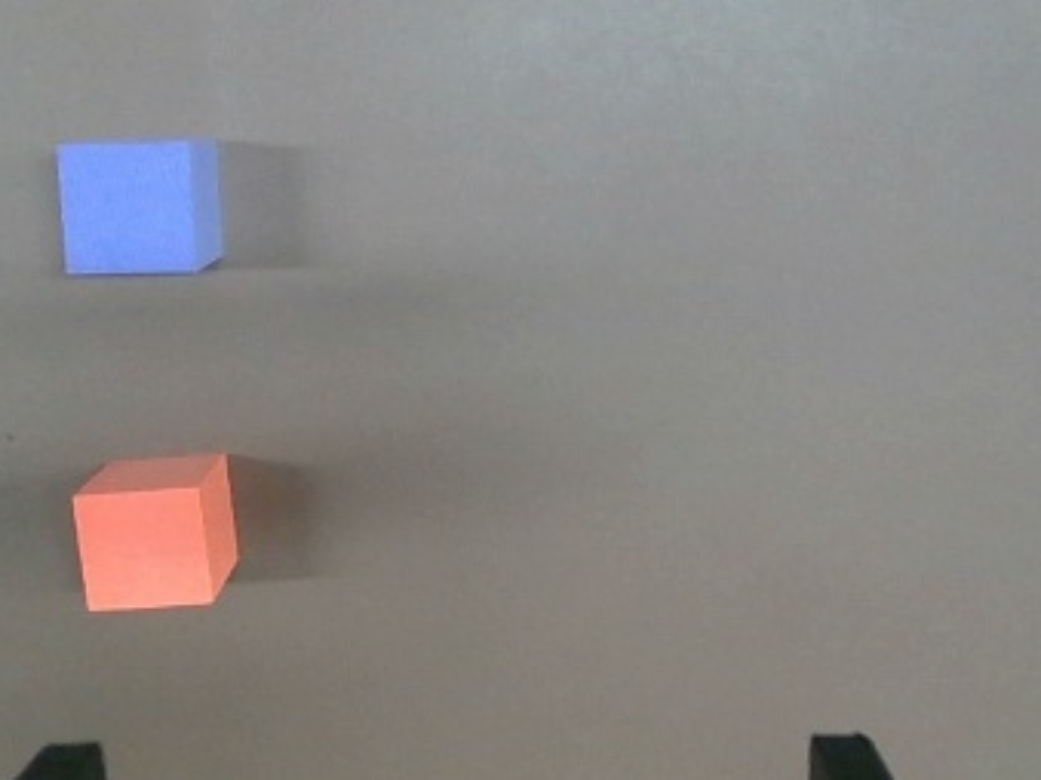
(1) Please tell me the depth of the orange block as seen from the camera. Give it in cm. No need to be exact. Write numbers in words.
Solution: Fifty-seven centimetres.
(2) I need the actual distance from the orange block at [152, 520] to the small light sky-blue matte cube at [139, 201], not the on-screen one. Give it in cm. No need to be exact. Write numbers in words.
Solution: Fifteen centimetres.
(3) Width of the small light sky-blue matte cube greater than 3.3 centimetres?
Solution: Yes.
